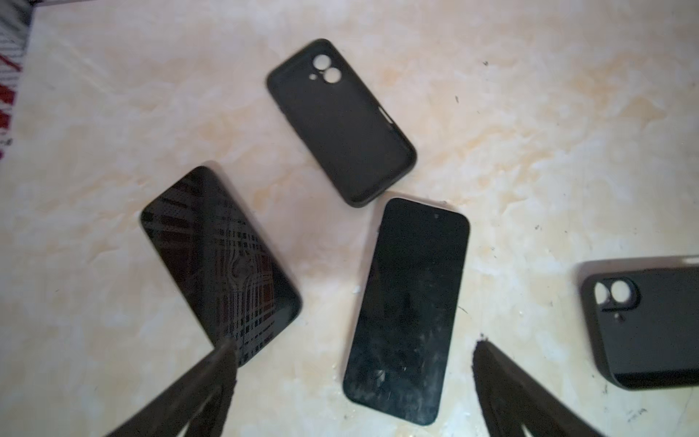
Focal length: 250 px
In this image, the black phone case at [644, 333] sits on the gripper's right.
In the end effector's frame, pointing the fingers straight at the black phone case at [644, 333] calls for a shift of 21.8 cm right and 6.7 cm down.
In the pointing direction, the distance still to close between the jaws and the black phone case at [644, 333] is 6.3 cm.
